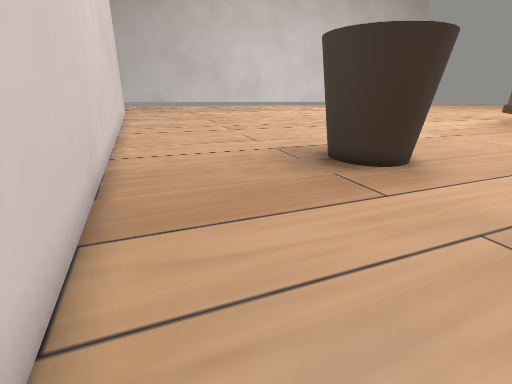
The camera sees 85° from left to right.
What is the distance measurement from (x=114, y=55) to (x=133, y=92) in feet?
6.578

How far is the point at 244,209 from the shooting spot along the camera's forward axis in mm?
367

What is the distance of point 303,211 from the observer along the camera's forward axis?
14.32 inches

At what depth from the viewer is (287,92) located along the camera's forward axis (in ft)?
12.588

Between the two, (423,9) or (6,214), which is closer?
(6,214)

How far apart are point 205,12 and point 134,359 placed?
12.161 feet

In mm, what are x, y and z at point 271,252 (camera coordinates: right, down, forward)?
(15, 59, 271)

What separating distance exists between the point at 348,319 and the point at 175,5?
365.6 cm

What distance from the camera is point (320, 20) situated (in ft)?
12.088

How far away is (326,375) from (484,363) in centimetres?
9.5

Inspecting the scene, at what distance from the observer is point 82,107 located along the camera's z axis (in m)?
0.390

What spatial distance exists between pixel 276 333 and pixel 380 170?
1.530ft

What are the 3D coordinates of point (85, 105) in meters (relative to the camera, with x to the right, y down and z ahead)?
(-0.255, -0.129, 0.415)

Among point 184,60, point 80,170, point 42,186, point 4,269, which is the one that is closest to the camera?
point 4,269

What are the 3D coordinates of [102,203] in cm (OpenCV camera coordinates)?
(-21.0, 1.6, 38.0)

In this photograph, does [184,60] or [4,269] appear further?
[184,60]

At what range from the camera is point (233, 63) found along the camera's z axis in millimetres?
3444

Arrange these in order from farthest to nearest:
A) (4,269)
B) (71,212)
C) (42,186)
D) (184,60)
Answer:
(184,60), (71,212), (42,186), (4,269)

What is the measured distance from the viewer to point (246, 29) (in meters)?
3.373

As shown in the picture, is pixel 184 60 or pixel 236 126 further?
pixel 184 60

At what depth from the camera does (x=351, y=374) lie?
15.5cm

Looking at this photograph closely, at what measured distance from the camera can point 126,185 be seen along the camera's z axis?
1.482 ft

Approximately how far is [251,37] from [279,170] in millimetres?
3429
